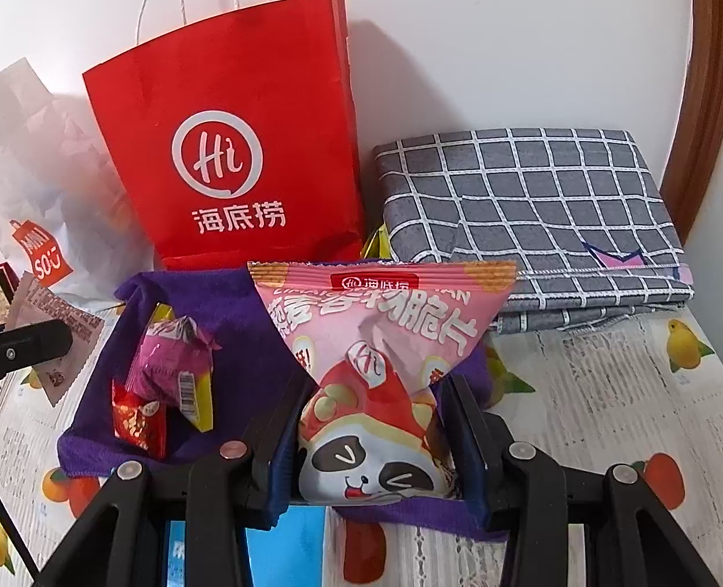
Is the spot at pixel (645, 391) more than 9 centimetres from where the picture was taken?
Yes
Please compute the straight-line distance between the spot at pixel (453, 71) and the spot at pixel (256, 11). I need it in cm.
22.4 centimetres or so.
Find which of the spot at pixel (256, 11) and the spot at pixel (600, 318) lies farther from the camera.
Looks like the spot at pixel (600, 318).
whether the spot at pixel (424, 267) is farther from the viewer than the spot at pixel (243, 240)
No
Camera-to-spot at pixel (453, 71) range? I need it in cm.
It's 32.0 centimetres away.
